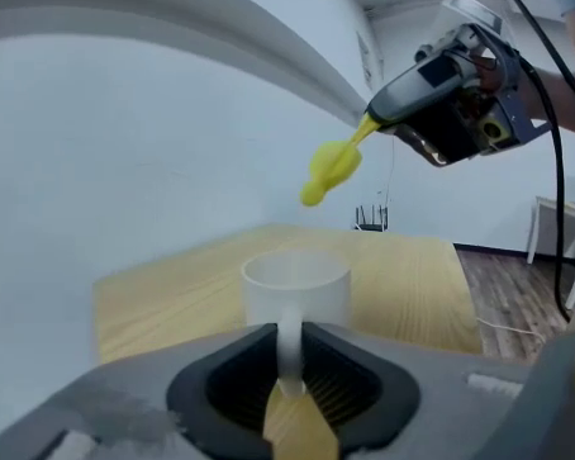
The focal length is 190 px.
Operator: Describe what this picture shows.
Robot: A gripper's black fingers are around the handle of a white mug on a light wooden table, while another device at the upper right holds a yellow object in the air.
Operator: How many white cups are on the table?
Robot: There is one white cup on the table.
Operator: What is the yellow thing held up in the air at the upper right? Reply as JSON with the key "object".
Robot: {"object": "yellow object with a rounded, lobed end"}
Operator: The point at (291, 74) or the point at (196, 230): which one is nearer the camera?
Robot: The point at (196, 230).
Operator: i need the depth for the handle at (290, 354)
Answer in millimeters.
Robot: 97 millimeters.
